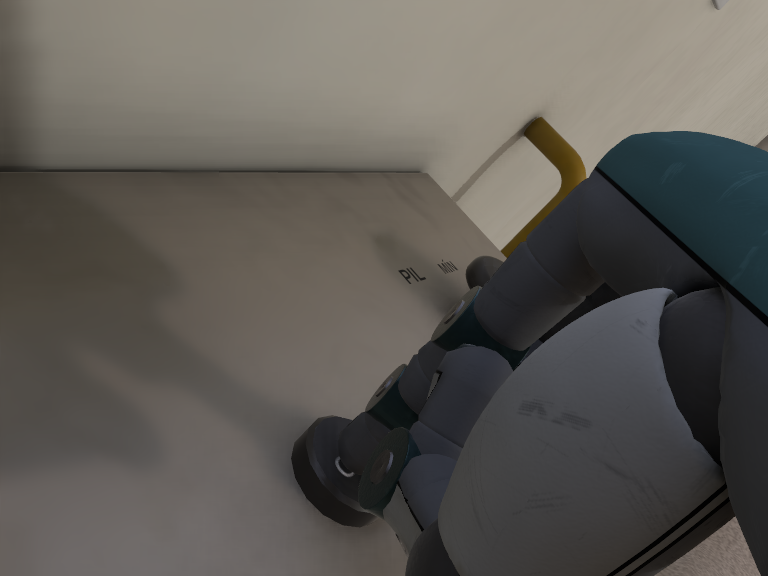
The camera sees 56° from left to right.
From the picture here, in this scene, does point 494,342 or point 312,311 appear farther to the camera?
point 312,311

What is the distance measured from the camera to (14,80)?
0.165 metres

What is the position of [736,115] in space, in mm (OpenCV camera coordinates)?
(616, -301, 1268)

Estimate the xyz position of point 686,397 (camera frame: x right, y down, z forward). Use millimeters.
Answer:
(33, 12, 79)

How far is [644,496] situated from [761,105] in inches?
62.29

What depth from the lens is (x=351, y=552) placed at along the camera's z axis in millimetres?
166

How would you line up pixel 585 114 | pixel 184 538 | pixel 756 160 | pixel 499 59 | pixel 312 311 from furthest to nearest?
1. pixel 585 114
2. pixel 499 59
3. pixel 312 311
4. pixel 184 538
5. pixel 756 160

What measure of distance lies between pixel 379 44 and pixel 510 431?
203mm

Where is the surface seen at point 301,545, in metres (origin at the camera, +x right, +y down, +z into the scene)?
(-0.018, 0.056, 0.158)

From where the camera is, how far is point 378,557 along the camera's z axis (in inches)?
6.72

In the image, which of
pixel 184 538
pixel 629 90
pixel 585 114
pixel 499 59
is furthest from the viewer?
pixel 629 90

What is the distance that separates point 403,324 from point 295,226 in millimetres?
52

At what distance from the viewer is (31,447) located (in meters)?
0.134

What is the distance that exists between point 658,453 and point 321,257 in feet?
0.606

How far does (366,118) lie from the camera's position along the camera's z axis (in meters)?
0.302

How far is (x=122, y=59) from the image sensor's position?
0.183 metres

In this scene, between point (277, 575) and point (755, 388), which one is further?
point (277, 575)

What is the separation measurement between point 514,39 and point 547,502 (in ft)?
0.972

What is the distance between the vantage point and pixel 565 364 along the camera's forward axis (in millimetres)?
87

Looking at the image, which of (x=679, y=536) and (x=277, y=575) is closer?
(x=679, y=536)

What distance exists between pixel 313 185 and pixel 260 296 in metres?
0.089

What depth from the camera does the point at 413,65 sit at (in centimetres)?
29.3

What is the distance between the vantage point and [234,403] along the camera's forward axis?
17.6 centimetres
